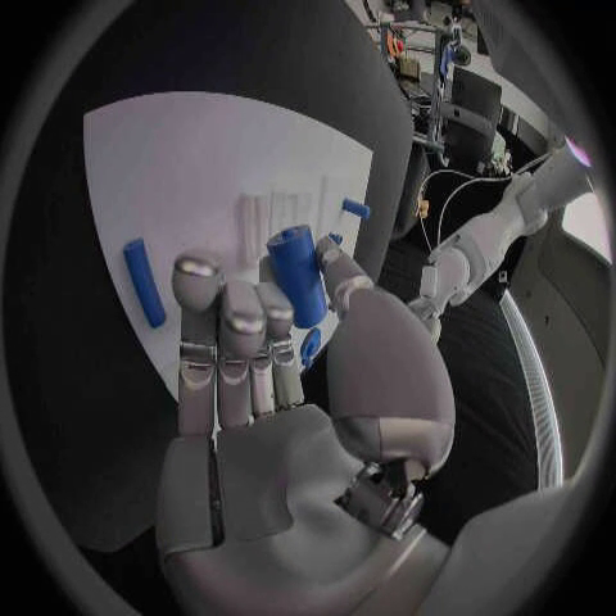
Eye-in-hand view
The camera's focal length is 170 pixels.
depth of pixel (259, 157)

0.126 m

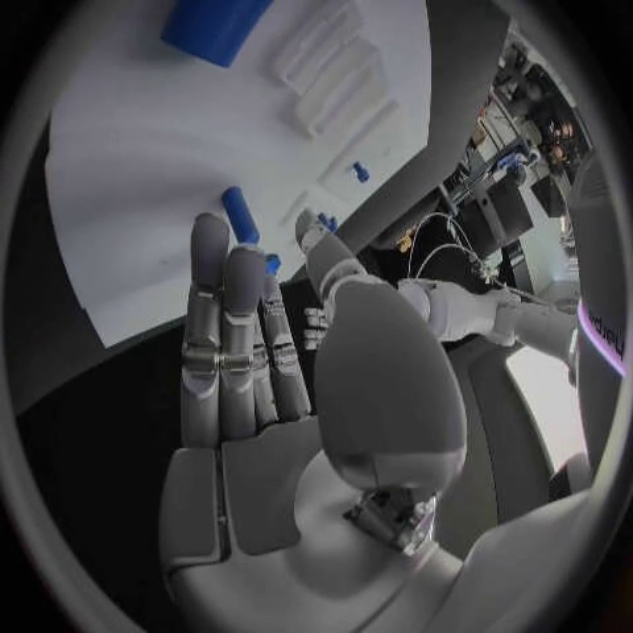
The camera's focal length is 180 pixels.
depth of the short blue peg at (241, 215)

0.108 m

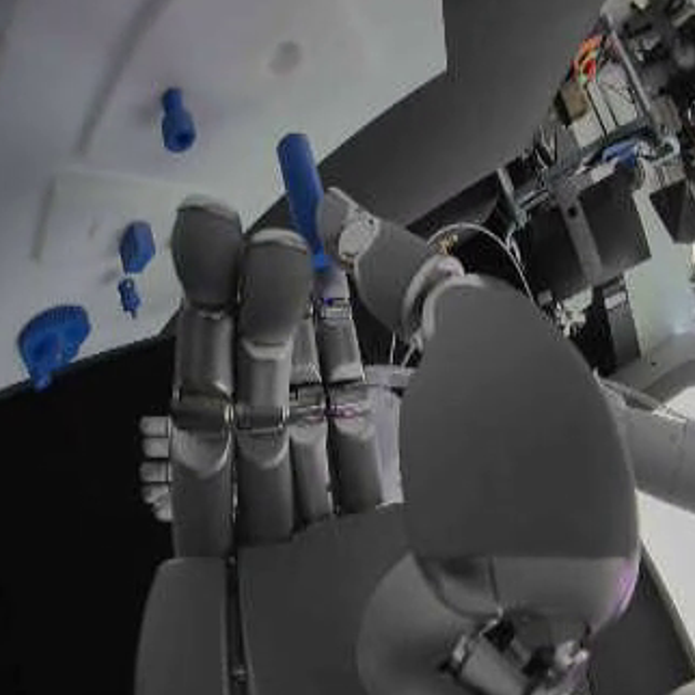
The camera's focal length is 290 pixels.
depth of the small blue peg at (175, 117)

0.087 m

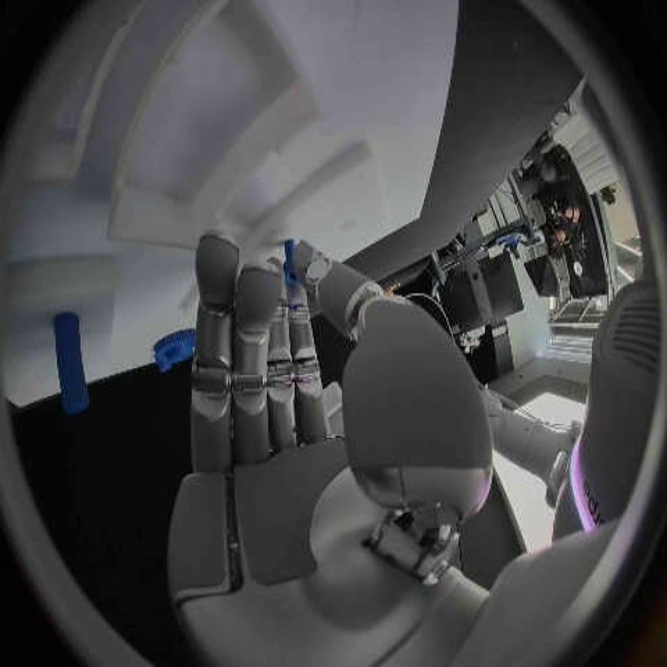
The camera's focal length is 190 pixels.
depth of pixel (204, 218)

0.075 m

